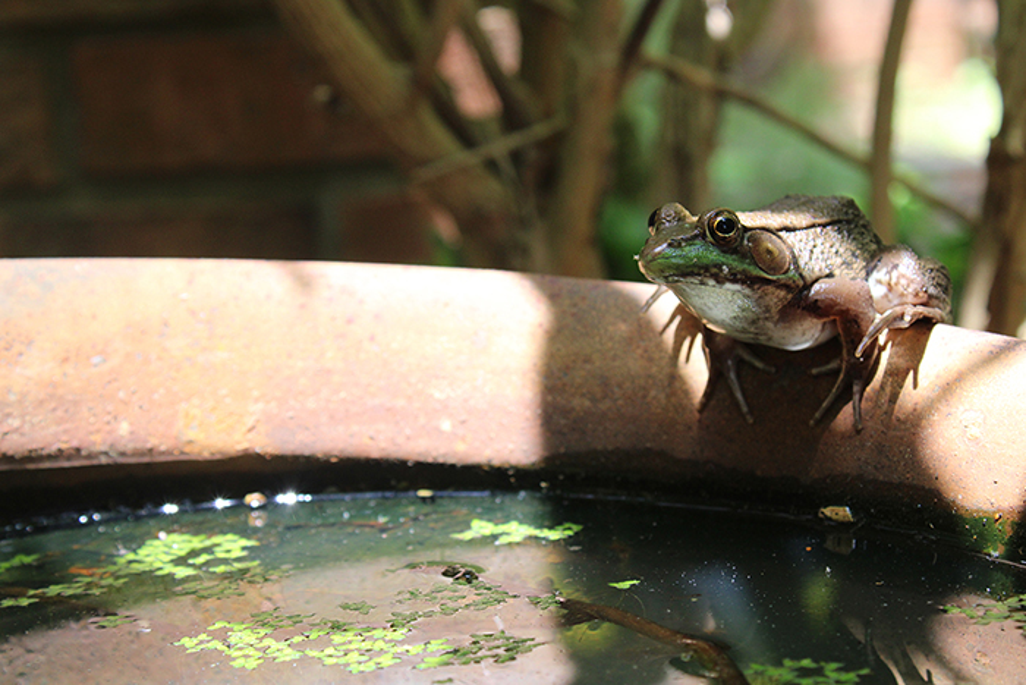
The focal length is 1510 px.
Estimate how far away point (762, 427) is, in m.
0.364
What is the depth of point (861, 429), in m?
0.351
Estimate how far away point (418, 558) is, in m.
0.355
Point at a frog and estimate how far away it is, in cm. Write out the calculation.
Pixel: (792, 286)
Edges: (639, 263), (950, 310)
Span in the image = sqrt((950 - 639)^2 + (310 - 263)^2) = 315 px
True span ≈ 7.5 cm
Depth = focal length * true span / span in the image = 1510 * 7.5 / 315 = 36.0 cm
